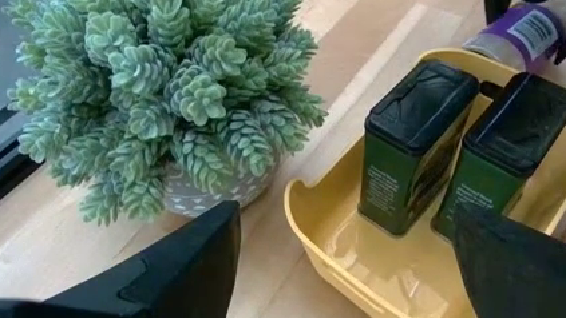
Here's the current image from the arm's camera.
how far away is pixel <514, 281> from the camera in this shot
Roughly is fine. 0.08 metres
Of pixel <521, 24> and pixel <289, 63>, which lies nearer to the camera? pixel <289, 63>
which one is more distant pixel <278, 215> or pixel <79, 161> pixel <278, 215>
